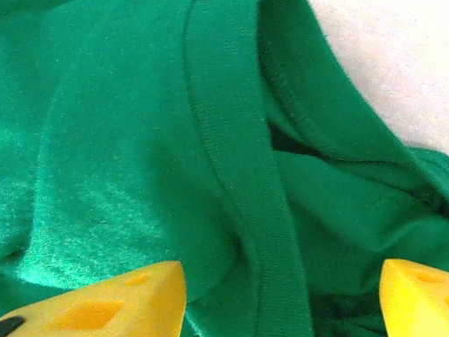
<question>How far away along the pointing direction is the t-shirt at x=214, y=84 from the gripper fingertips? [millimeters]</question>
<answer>About 15 millimeters.</answer>
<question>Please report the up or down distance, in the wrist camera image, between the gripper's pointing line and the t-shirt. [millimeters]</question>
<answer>Up by 49 millimeters.</answer>
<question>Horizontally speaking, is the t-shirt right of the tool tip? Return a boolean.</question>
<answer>False</answer>
